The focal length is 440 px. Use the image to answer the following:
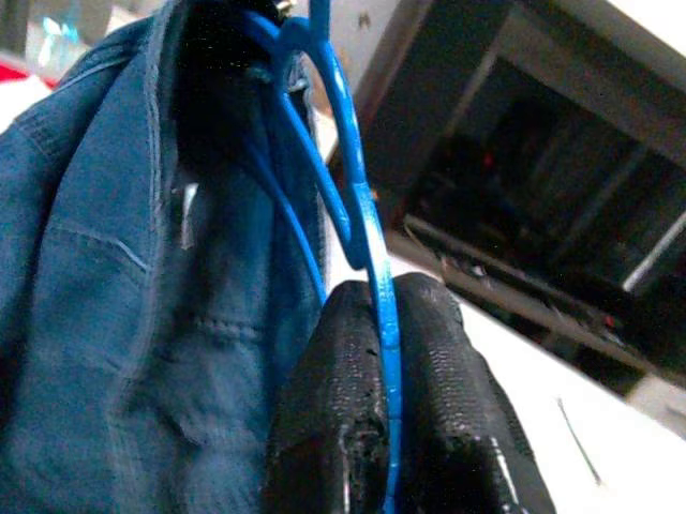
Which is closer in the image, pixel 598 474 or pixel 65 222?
pixel 65 222

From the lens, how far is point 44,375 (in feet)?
0.541

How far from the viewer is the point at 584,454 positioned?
0.540m

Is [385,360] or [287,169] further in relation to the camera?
[287,169]

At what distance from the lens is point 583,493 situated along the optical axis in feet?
1.518

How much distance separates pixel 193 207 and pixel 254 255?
0.032 metres

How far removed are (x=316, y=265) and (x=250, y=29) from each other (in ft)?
0.285

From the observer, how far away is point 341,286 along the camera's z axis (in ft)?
0.266

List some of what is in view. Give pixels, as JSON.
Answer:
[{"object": "thin blue hanger", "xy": [341, 194]}]

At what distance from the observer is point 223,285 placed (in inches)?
7.38

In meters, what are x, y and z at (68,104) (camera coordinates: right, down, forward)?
(-0.110, -0.059, 0.173)

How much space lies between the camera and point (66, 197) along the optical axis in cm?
16.5

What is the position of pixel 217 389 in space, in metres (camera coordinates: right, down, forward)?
(-0.053, 0.058, 0.181)

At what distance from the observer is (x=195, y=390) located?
180 millimetres

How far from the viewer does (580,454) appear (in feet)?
1.772

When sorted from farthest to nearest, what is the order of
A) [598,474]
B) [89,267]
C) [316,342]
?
1. [598,474]
2. [89,267]
3. [316,342]
